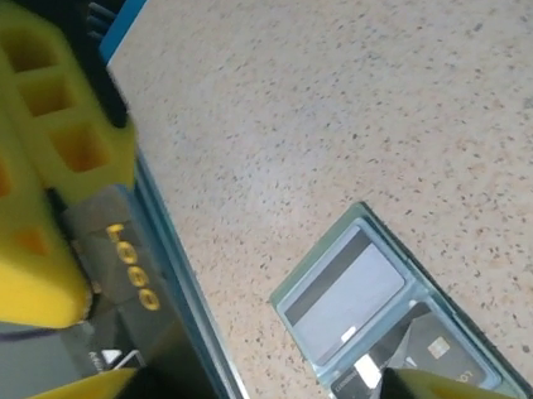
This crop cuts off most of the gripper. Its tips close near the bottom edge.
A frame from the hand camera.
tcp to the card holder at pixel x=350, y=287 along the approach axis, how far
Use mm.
Estimated 206 mm.
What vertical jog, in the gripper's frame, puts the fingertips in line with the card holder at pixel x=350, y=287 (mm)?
Shift 121 mm down.
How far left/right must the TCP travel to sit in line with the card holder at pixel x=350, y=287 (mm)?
60 mm right, roughly.
